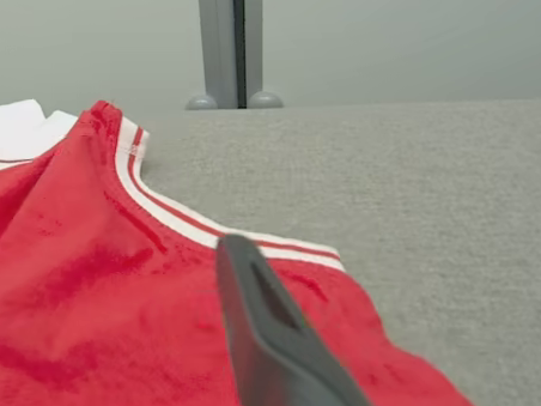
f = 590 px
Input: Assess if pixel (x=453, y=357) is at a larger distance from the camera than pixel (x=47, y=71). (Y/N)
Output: N
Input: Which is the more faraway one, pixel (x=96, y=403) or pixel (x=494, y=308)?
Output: pixel (x=494, y=308)
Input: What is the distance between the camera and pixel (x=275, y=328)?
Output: 8.4 centimeters
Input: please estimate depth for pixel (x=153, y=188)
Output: 29.5 centimeters
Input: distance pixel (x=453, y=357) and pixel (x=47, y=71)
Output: 58.7 centimeters
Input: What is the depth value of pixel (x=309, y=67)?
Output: 65.7 centimeters
